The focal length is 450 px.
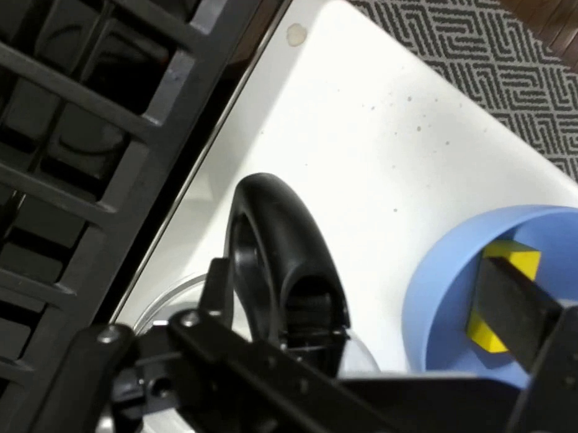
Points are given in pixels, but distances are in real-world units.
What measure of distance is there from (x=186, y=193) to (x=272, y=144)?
62 millimetres

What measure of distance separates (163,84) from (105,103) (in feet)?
0.101

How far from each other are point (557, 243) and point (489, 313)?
0.222 metres

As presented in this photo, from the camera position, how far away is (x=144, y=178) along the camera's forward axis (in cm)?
23.7

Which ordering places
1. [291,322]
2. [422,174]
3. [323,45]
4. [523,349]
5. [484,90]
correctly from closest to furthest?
[523,349]
[291,322]
[323,45]
[422,174]
[484,90]

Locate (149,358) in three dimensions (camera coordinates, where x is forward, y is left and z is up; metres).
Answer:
(0.109, 0.034, -0.035)

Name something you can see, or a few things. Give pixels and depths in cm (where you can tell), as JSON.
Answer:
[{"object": "yellow block", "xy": [485, 335]}, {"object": "blue bowl", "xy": [429, 261], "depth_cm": 31.2}, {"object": "counter", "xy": [361, 155], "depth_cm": 30.5}]

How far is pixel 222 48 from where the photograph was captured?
9.22 inches

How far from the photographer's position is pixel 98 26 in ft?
0.781

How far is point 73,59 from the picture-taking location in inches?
9.41

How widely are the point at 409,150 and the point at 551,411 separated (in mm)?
252

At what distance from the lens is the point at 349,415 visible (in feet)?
0.246

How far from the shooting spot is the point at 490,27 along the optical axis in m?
1.358

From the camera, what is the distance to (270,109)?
0.924 ft

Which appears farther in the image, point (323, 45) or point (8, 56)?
point (323, 45)

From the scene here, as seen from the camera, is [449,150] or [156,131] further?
[449,150]

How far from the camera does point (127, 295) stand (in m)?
0.285

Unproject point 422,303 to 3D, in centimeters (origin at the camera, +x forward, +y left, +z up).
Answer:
(29.1, -8.4, -5.5)
